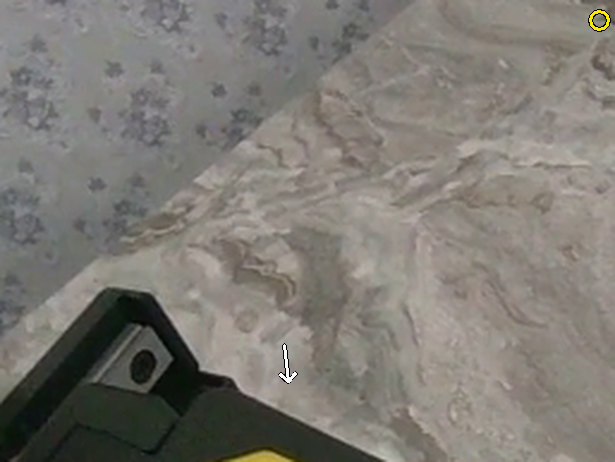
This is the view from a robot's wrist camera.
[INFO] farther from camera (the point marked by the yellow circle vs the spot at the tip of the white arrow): the point marked by the yellow circle
